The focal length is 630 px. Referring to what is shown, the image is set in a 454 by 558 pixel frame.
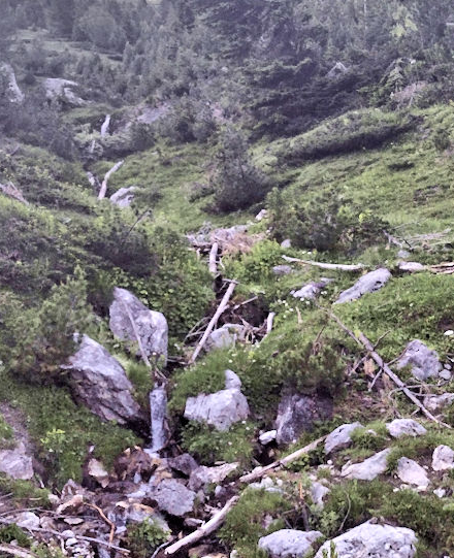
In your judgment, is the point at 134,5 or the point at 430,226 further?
the point at 134,5

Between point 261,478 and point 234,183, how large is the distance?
1188 centimetres

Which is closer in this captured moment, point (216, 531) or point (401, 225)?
point (216, 531)

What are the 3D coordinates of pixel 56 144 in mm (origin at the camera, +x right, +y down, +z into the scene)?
(-6853, -5342, 25056)

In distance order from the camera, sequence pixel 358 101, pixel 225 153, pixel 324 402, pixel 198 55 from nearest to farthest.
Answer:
pixel 324 402 < pixel 225 153 < pixel 358 101 < pixel 198 55

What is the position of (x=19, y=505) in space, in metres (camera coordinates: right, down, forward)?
(-2.65, 2.90, 7.68)

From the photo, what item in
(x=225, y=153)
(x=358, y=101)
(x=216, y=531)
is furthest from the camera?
(x=358, y=101)

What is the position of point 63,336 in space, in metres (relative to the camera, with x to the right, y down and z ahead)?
(-2.72, 0.96, 10.24)

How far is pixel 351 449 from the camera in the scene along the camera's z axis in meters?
8.45

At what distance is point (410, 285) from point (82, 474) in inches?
254

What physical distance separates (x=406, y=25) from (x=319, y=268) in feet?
70.0

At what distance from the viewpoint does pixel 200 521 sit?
26.3 feet

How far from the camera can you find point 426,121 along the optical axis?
68.7ft

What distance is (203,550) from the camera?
24.9 ft

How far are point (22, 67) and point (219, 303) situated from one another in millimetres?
25571

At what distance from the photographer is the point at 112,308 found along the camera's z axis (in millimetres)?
12553

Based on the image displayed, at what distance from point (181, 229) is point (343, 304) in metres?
7.74

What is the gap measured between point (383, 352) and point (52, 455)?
5316mm

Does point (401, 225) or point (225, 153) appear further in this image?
point (225, 153)

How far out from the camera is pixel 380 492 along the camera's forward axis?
7372mm

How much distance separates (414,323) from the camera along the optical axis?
10.5 meters

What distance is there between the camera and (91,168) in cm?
2578

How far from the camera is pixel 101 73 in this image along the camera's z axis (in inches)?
1450
